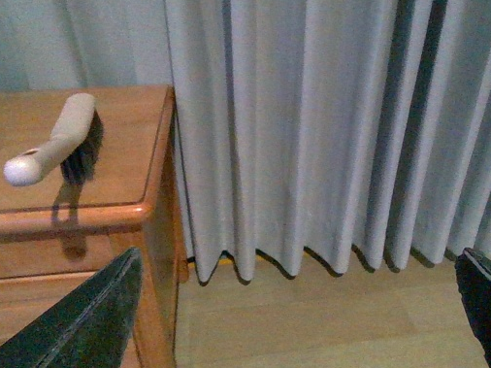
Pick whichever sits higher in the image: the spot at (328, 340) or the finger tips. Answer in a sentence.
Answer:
The finger tips are higher in the image.
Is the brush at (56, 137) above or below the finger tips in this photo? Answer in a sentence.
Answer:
The brush at (56, 137) appears above the finger tips in the photo.
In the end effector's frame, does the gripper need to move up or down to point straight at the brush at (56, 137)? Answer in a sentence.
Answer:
For pointing at the brush at (56, 137), the required vertical shift in the gripper's own frame is down.
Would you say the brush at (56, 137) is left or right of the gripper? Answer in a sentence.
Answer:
Horizontally, the brush at (56, 137) is offset from the gripper to the left.
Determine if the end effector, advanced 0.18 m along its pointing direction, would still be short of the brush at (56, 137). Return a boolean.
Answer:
True
